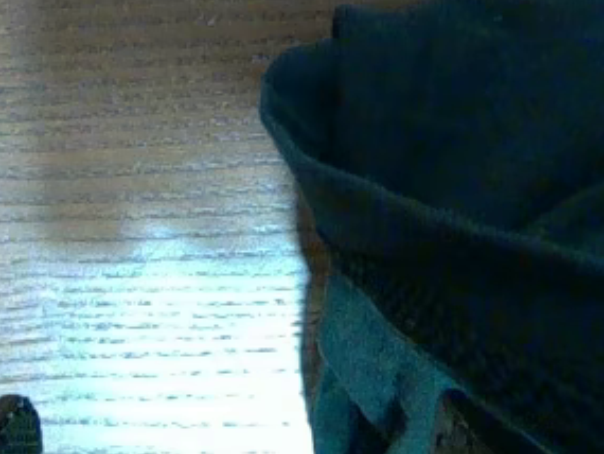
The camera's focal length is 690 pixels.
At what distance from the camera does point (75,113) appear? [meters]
0.138 m
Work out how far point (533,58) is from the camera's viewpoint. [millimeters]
142 mm
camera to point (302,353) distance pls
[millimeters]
157 mm
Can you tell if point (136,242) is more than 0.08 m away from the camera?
Yes
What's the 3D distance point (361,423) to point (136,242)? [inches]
2.5 in
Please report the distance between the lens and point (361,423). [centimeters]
16.0 cm
